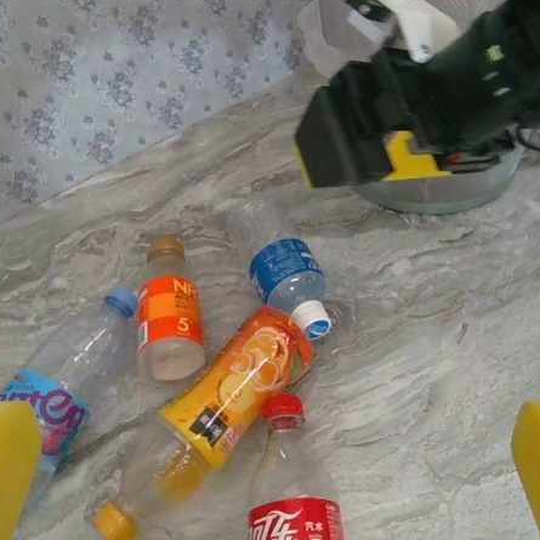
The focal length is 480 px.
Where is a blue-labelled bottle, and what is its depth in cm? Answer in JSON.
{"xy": [66, 376], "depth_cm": 38.4}
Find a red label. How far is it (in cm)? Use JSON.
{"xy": [301, 518], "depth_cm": 28.8}
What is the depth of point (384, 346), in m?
0.428
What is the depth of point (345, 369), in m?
0.418
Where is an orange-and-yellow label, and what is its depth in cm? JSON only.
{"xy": [268, 352], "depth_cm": 37.5}
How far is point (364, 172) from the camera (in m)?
0.260
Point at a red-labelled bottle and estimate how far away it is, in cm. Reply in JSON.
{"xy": [293, 494], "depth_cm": 30.5}
